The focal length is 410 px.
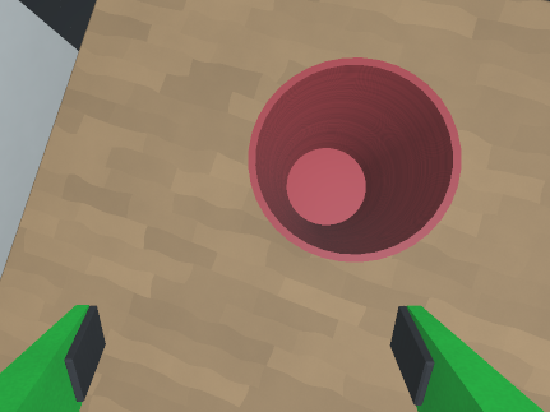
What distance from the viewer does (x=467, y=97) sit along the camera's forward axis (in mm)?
277

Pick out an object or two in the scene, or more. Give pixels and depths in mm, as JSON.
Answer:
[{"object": "cup", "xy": [355, 160], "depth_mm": 272}]

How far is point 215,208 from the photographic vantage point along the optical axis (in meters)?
0.28

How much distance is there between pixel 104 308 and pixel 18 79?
0.55m

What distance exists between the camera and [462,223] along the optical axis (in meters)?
0.27

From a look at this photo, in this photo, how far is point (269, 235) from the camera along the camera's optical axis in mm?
275

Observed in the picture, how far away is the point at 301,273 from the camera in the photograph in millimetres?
273

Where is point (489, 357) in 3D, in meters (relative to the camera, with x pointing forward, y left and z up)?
(0.268, -0.128, -0.092)

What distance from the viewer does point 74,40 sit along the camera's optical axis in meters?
1.15

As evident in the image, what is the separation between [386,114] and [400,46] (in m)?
0.11

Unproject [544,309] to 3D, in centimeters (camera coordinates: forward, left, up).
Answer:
(26.9, -16.0, -6.2)

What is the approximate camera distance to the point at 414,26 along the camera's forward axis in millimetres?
280

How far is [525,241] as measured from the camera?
271 millimetres
